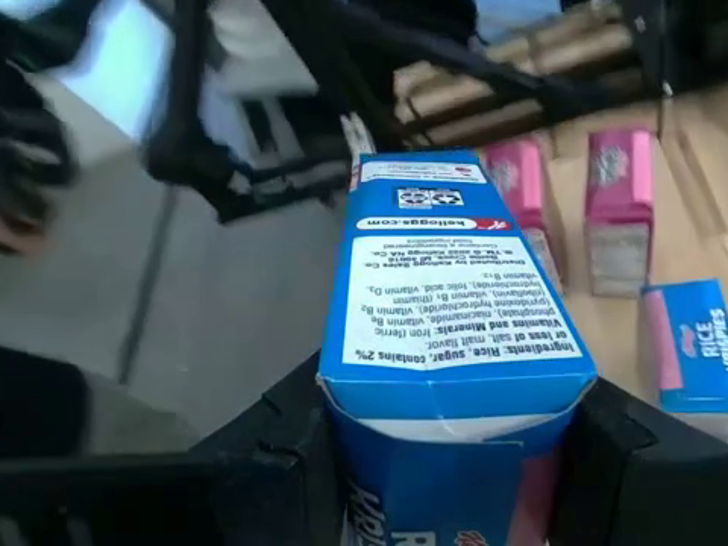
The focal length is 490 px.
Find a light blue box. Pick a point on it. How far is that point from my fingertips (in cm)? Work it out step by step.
Where the fingertips would meet: at (439, 357), depth: about 10.9 cm
Light blue box: at (458, 304), depth: about 8.7 cm
Ahead = object depth - fingertip depth = 8.7 - 10.9 = -2.2 cm
Right of the fingertips: about 0.1 cm
Down from the fingertips: about -1.3 cm
Distance = sqrt(ahead^2 + right^2 + down^2) = sqrt((-2.2)^2 + 0.1^2 + (-1.3)^2) = 2.6 cm
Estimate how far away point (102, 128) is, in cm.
281.1
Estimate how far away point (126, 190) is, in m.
2.615
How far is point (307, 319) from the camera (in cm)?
166.6
